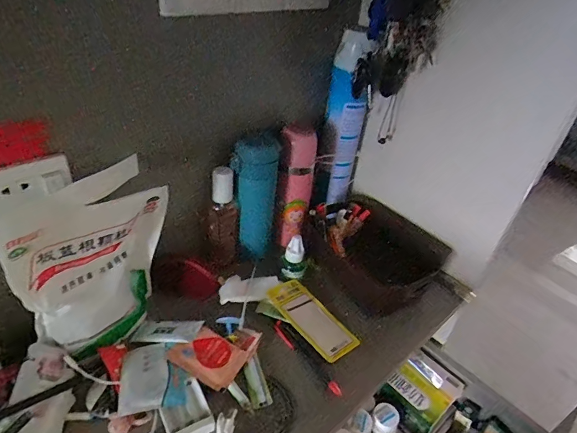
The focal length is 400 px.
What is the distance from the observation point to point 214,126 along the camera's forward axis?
539mm

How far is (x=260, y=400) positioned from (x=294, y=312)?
136 mm

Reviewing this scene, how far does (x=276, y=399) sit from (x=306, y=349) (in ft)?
0.264

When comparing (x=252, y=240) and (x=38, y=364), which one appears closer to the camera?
(x=38, y=364)

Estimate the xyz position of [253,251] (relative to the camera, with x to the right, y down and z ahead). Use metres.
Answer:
(-0.055, 0.055, 0.636)

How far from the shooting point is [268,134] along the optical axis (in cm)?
57.3

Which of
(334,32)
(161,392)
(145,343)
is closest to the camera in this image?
(161,392)

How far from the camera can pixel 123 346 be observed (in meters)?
0.502

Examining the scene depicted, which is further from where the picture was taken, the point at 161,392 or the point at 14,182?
the point at 161,392

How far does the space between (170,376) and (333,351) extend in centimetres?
21.0

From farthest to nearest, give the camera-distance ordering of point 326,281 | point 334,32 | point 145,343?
point 326,281
point 334,32
point 145,343

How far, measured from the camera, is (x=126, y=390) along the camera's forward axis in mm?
445

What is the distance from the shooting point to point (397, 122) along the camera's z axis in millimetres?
630

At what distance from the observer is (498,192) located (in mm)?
786

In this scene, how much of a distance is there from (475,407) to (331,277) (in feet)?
1.055

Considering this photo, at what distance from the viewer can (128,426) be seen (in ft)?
1.376

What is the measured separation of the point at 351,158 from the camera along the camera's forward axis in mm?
709

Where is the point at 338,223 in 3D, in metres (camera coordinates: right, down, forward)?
(0.087, 0.012, 0.692)

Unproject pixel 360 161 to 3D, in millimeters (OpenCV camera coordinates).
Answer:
(134, -102, 741)

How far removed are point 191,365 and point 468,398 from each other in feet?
1.569

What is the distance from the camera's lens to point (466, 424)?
661 mm

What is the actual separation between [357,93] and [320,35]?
10.0 cm
